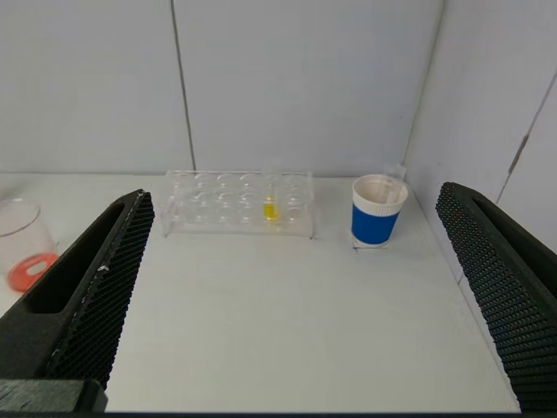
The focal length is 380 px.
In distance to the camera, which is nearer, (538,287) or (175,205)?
(538,287)

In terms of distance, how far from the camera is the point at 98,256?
0.090 metres

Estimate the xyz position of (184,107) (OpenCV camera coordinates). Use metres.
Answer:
(-0.163, -0.176, 0.655)

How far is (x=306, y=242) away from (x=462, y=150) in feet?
0.829

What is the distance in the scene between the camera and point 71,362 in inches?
2.77

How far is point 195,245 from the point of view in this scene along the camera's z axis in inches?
22.63

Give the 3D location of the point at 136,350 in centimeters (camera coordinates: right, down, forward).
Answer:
(-16.7, 16.5, 43.3)

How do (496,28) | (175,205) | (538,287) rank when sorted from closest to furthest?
(538,287) → (496,28) → (175,205)

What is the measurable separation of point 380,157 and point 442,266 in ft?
0.830

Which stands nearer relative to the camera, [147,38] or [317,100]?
[147,38]

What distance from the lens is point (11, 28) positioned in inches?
22.52

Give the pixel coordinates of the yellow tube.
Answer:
(270, 205)

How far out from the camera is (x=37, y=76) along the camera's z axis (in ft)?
2.030

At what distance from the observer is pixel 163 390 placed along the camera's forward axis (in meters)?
0.397

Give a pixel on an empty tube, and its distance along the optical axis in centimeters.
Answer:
(392, 180), 56.3 centimeters

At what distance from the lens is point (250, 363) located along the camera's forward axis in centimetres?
42.4

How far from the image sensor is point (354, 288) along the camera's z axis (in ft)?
1.690

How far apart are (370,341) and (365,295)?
0.069 m

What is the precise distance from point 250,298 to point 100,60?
1.477ft
